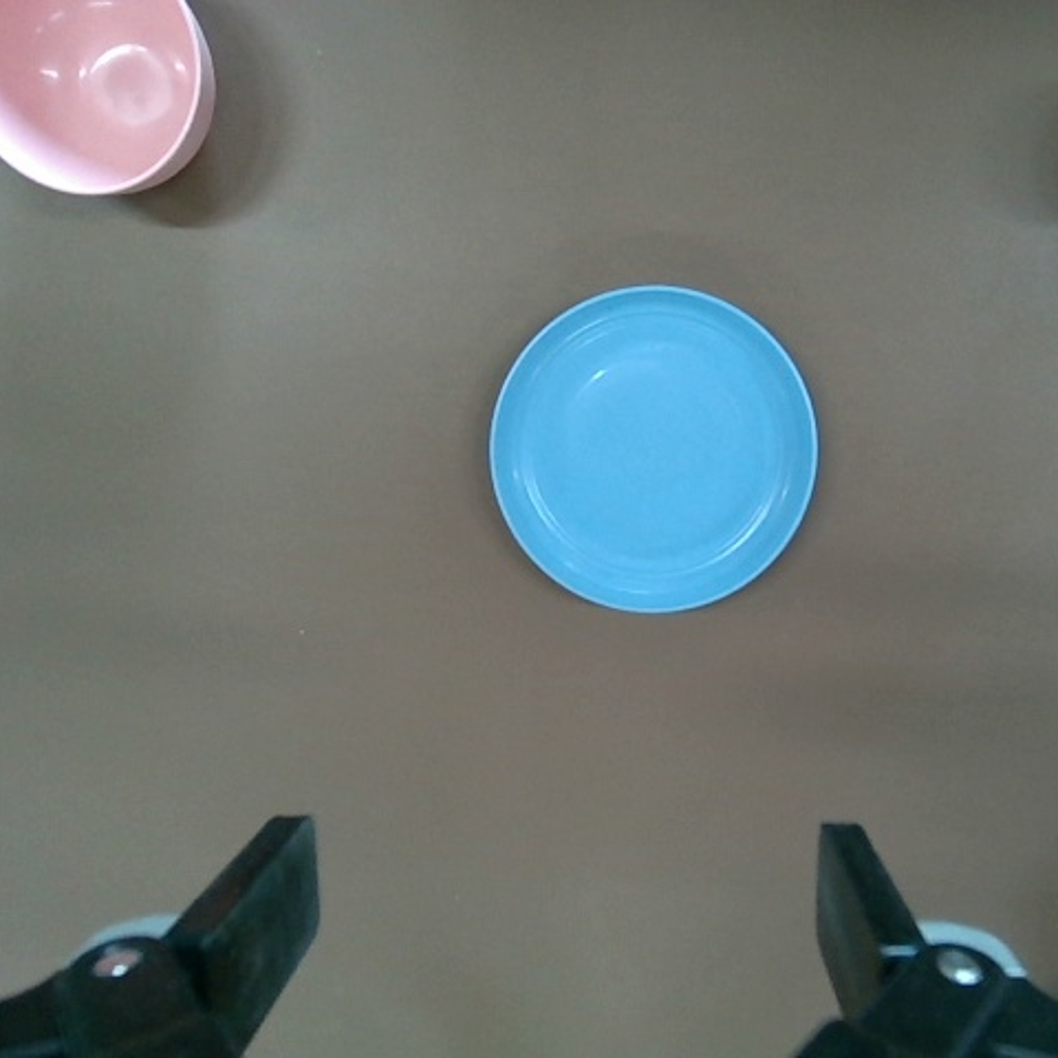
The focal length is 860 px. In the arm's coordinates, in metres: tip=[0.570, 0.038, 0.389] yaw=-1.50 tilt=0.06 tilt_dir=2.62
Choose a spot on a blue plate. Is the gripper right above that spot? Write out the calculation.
Blue plate: pixel (653, 441)
Going straight down, the gripper lands at: (629, 525)
Gap right in the picture ≈ 0.016 m
Gap up in the picture ≈ 0.053 m
Picture right, in the arm's axes = (cos(yaw), sin(yaw)) = (cos(-1.50), sin(-1.50)) = (0.071, -0.997)
Picture up, in the arm's axes = (-sin(yaw), cos(yaw)) = (0.997, 0.071)
Move = gap right * picture right + gap up * picture up = 0.016 * (0.071, -0.997) + 0.053 * (0.997, 0.071) = (0.054, -0.012) m
New position = tip + move = (0.570, 0.038) + (0.054, -0.012) = (0.624, 0.026) m
Length of the move = sqrt(0.054^2 + (-0.012)^2) = 0.055 m
Lined up (within 0.02 m)? 0.055 >= 0.02, so no
